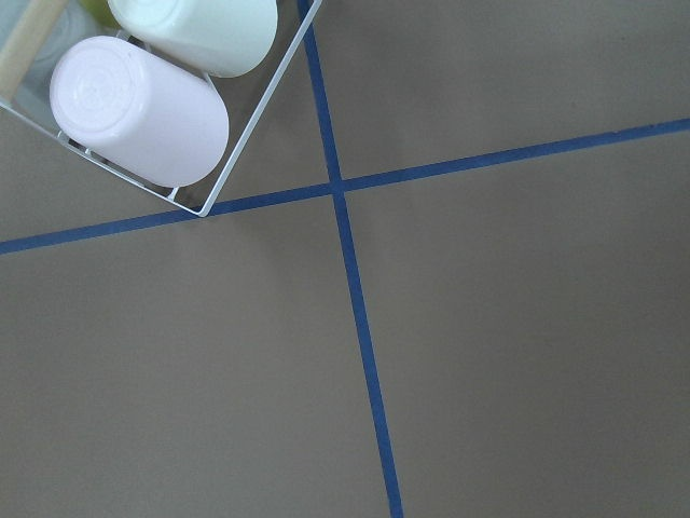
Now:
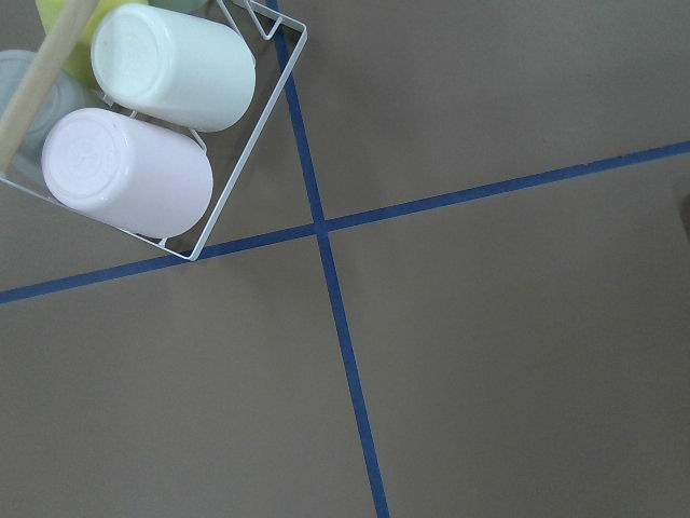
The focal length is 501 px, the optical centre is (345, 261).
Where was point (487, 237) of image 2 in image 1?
[510, 204]
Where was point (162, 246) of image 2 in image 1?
[171, 200]
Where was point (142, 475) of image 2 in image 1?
[145, 435]
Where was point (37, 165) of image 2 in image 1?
[44, 99]
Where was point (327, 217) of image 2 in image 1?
[344, 177]
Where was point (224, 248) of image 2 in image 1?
[236, 205]
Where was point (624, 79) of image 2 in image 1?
[660, 44]
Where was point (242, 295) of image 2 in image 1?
[252, 254]
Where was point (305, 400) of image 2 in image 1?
[315, 365]
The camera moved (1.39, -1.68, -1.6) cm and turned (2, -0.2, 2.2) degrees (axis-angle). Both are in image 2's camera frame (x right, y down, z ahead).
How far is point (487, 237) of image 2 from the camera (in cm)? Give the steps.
Match in image 1: (510, 204)
Lens distortion: small
With the camera's turn undone = (510, 204) rotated by (-2, 0.2, -2.2) degrees = (509, 215)
Parallax in x = 509 - 487 = 22 px
Pixels from centre = 509 - 345 = 164 px
Depth = (focal length * move right - pixels from centre * move ahead) / parallax = (501 * 1.39 - 164 * (-1.6)) / 22 = (696.39 - (-262.4)) / 22 = 958.79 / 22 = 43.6 cm
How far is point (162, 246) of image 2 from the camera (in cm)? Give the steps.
Match in image 1: (171, 200)
Lens distortion: small
With the camera's turn undone = (171, 200) rotated by (-2, 0.2, -2.2) degrees = (172, 224)
Parallax in y = 224 - 246 = -22 px
Pixels from centre = 224 - 261 = -37 px
Depth = (focal length * move down - pixels from centre * move ahead) / parallax = (501 * (-1.68) - (-37) * (-1.6)) / (-22) = (-841.68 - 59.2) / (-22) = -900.88 / (-22) = 40.9 cm
